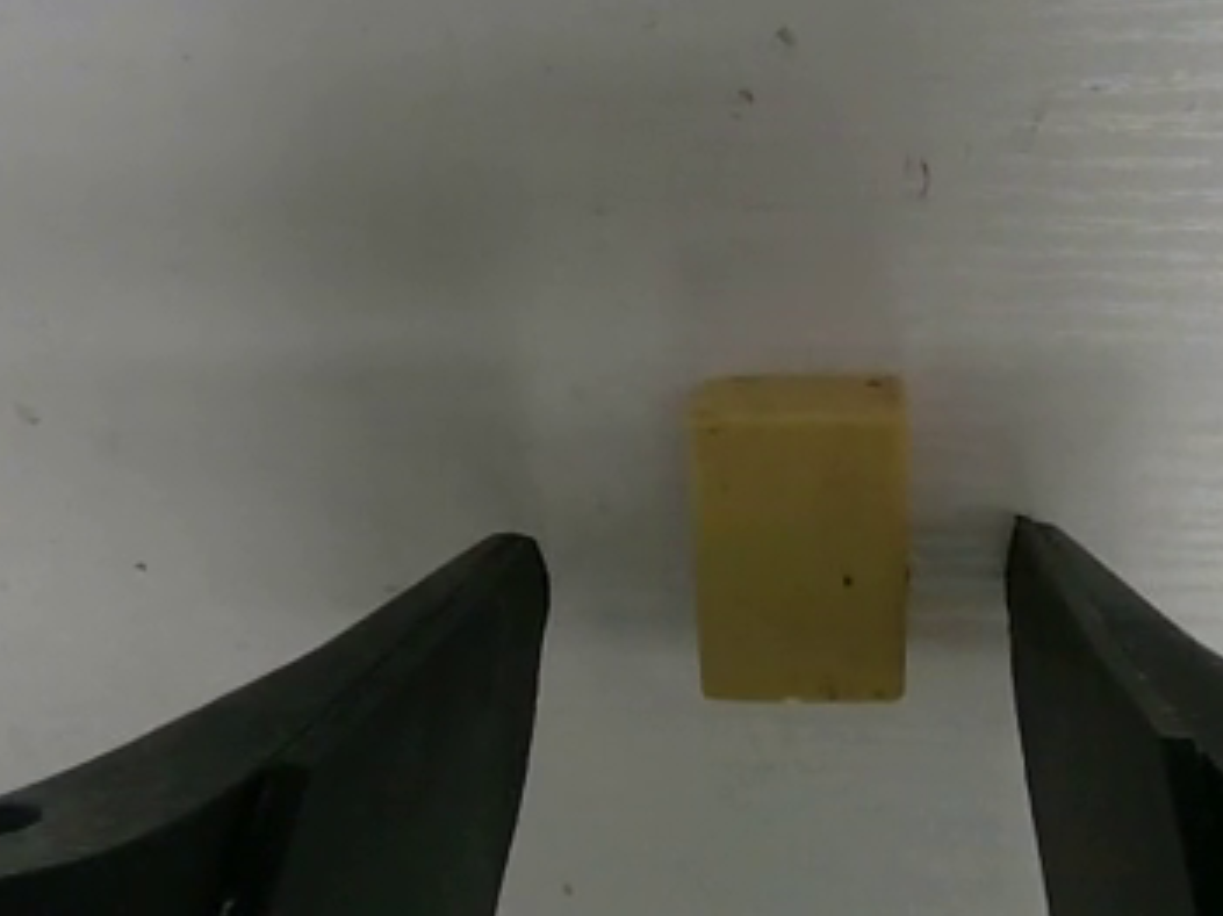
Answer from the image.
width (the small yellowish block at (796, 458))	0.021 meters.
